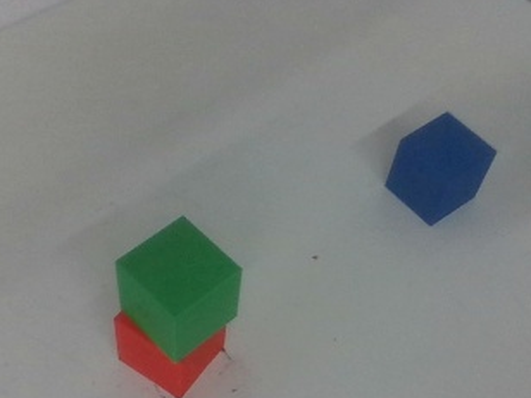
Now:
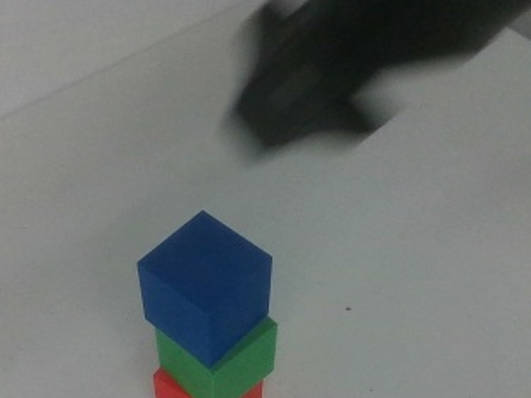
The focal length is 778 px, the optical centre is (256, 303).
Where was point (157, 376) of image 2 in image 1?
[118, 320]
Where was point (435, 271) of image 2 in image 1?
[403, 221]
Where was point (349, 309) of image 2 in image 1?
[315, 257]
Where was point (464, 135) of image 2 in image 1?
[439, 83]
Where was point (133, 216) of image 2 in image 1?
[97, 155]
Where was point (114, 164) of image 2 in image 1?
[78, 100]
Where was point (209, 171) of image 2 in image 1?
[177, 111]
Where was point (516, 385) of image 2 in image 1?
[478, 338]
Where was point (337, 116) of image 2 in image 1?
moved
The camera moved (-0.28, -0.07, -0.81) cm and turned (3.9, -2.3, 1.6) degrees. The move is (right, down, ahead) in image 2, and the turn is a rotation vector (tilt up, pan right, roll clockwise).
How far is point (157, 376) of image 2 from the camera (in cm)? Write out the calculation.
In image 1: (118, 320)
Lens distortion: small
With the camera's turn undone = (118, 320) rotated by (-3.9, 2.3, -1.6) degrees = (151, 376)
Parallax in x = 151 - 157 = -6 px, too small to triangulate
Depth ≈ 46.6 cm
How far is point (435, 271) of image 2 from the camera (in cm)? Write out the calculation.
In image 1: (403, 221)
Lens distortion: small
With the camera's turn undone = (403, 221) rotated by (-3.9, 2.3, -1.6) degrees = (433, 269)
Parallax in x = 433 - 435 = -2 px, too small to triangulate
Depth ≈ 57.9 cm
